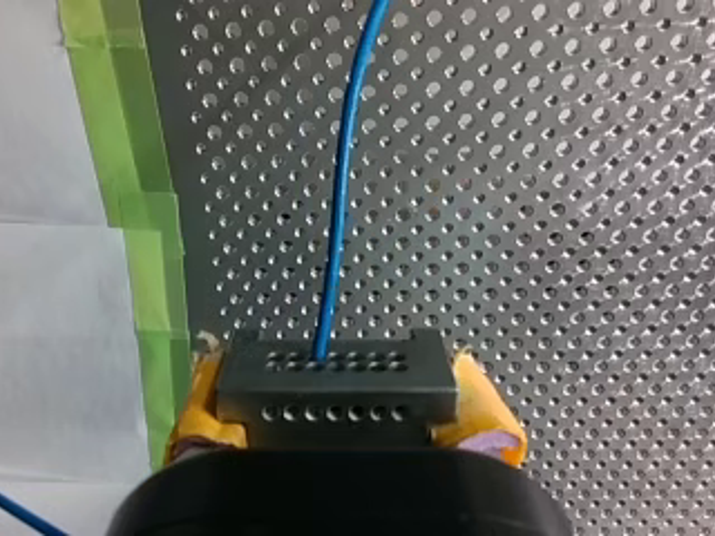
The vector from the spot at (653, 383) to the table at (575, 224) has a length of 14.0 centimeters.
The range from the camera to the table at (575, 224) is 45.5 centimeters.
The spot at (48, 293) and the spot at (555, 68) differ in depth, and the closer of them is the spot at (555, 68).
The spot at (691, 179) is at a depth of 43.8 centimeters.
